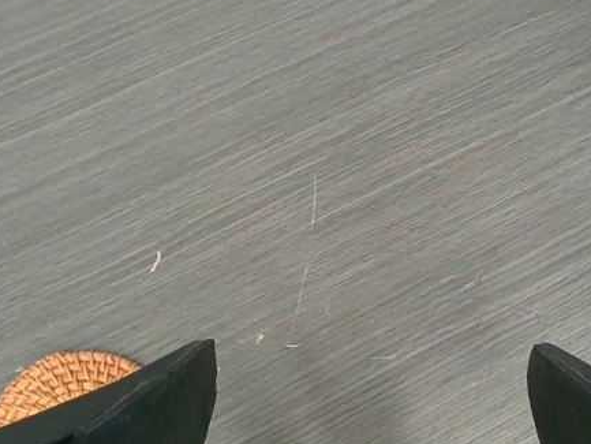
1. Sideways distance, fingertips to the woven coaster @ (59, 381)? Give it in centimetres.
left by 16.0 centimetres
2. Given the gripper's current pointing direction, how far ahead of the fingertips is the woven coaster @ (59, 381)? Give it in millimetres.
56 millimetres
